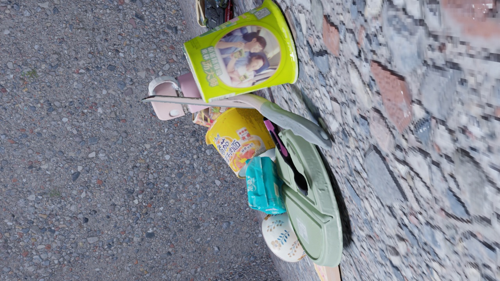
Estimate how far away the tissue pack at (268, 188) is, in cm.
67.4
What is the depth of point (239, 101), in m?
0.474
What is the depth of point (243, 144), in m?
0.676
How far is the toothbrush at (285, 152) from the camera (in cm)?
53.2
